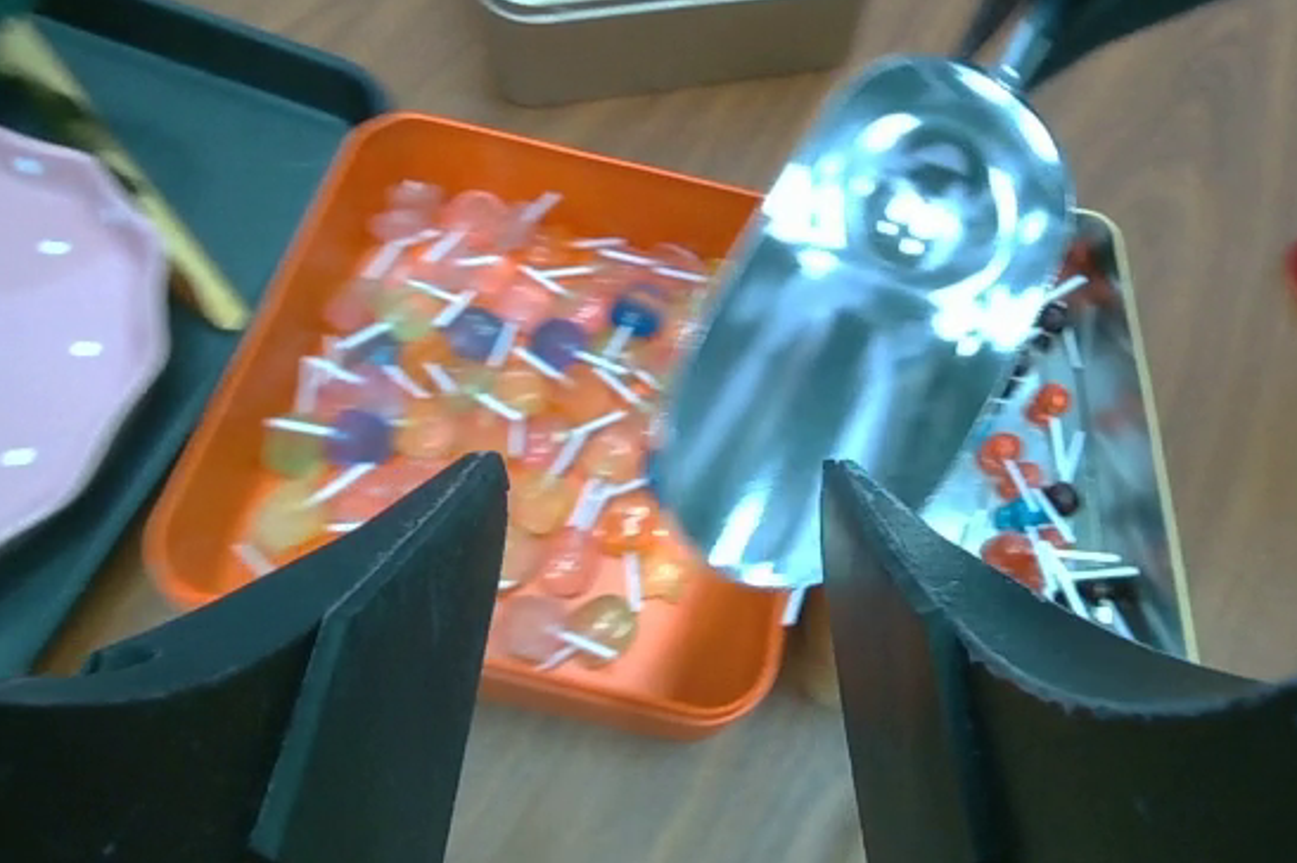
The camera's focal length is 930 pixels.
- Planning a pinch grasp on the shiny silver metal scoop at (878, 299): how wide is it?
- approximately 6 centimeters
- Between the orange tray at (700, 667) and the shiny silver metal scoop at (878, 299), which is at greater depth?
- the orange tray
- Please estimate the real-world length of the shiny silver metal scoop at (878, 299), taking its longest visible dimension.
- approximately 12 centimeters
